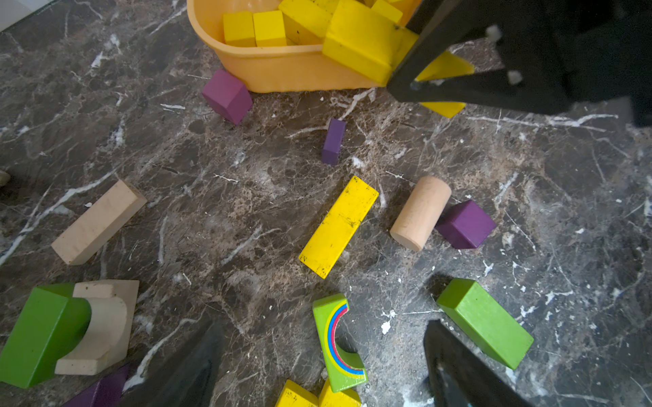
Q: For a 7 cm opening, is the flat yellow wooden bar narrow enough?
A: yes
Q: Length of the flat yellow wooden bar?
A: Approximately 8.9 cm.
Q: i need the depth for the beige wooden cylinder
A: About 19.7 cm from the camera.
